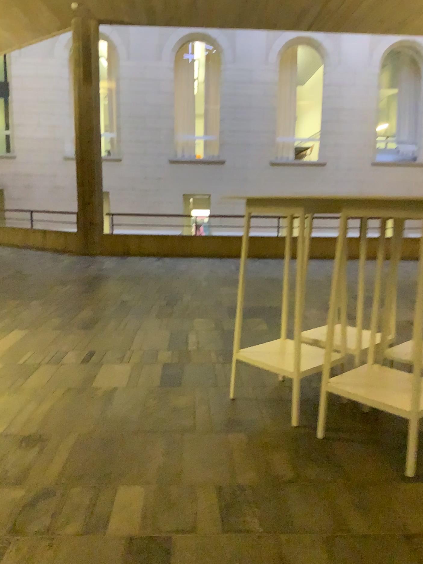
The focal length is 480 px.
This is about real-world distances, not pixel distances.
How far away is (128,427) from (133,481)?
51cm

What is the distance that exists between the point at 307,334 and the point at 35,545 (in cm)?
189

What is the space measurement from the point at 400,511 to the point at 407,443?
11.2 inches

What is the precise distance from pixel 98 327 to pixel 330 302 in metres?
2.63

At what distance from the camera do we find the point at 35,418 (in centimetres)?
257

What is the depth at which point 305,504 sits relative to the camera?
6.08 ft

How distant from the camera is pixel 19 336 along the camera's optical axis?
4.05 meters

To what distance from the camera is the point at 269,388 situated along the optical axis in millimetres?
3025

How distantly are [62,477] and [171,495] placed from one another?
476 millimetres

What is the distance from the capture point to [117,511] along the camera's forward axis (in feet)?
5.88

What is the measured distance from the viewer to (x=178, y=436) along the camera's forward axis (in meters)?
2.39

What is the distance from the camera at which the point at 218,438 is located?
93.5 inches

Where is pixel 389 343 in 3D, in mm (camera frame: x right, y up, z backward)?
(1018, -354, -2757)

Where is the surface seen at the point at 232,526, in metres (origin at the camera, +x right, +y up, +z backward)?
(0.08, -0.88, -1.72)

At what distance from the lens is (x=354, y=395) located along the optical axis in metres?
2.25

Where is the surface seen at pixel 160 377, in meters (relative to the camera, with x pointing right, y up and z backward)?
(-0.34, -0.64, -3.19)

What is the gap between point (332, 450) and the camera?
2.27m

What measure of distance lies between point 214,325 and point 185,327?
0.28m
